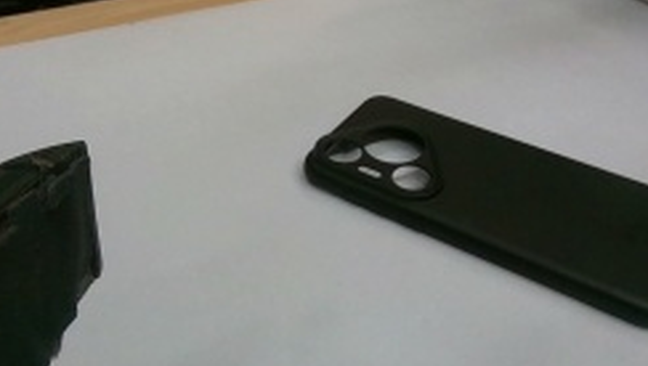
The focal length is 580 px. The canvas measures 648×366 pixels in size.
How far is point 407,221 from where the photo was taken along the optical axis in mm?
251

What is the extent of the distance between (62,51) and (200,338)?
9.48 inches

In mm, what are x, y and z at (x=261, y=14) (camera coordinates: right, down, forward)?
(-45, -122, 409)

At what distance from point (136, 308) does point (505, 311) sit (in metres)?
0.139

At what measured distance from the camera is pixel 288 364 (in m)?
0.204

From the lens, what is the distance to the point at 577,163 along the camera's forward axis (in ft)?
0.891

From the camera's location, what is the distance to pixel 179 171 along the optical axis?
27.9 centimetres

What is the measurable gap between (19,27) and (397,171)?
12.83 inches

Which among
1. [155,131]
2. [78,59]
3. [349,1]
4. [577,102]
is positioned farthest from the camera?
[349,1]

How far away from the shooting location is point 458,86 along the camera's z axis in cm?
34.1

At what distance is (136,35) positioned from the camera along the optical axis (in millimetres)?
382

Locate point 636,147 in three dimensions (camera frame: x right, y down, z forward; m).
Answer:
(0.163, -0.019, 0.298)

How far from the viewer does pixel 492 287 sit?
0.229 meters

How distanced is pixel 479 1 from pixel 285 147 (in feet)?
0.760

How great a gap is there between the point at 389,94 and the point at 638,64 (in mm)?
168

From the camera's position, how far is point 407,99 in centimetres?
32.9

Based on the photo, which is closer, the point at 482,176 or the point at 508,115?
the point at 482,176

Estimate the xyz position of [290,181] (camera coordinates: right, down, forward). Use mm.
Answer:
(-16, -1, 274)

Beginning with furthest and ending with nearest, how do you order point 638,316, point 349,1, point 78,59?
point 349,1 → point 78,59 → point 638,316

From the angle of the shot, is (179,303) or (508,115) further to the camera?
(508,115)

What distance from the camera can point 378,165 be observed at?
0.868 feet

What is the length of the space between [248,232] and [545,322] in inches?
4.85

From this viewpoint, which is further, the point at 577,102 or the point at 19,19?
the point at 19,19
